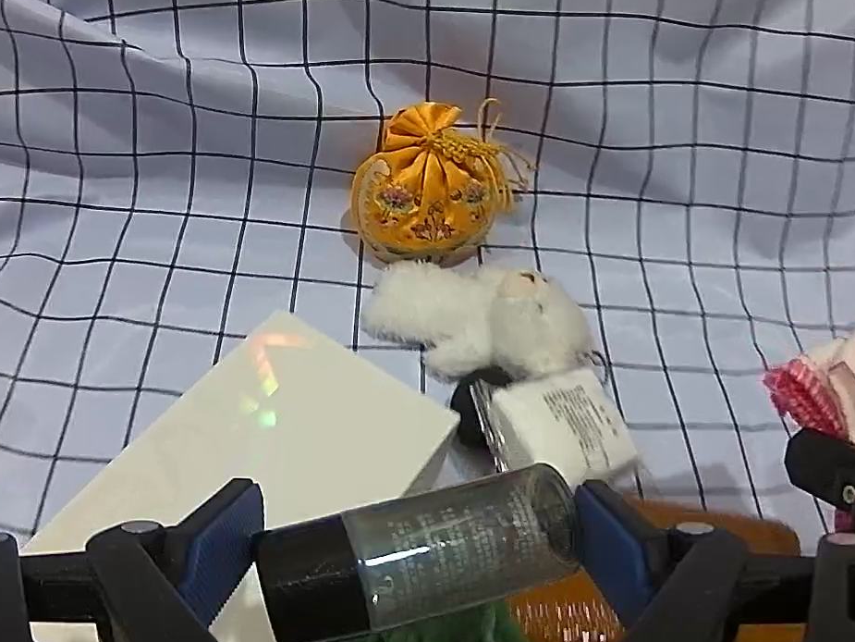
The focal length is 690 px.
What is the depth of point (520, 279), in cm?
33.1
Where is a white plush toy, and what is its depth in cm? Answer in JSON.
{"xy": [482, 323], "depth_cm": 33.4}
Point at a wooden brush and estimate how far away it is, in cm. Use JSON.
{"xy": [561, 611], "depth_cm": 25.0}
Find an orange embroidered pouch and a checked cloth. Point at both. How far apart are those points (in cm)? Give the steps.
Orange embroidered pouch: at (429, 199), depth ≈ 35.3 cm
Checked cloth: at (44, 97), depth ≈ 31.4 cm
Offset in the image plane ≈ 21.3 cm
Depth offset = 35.3 − 31.4 = 3.9 cm
Total distance = √(offset in the image plane² + depth offset²) = √(21.3² + 3.9²) = 21.7 cm
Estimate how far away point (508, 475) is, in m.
0.149
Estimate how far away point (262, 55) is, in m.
0.341
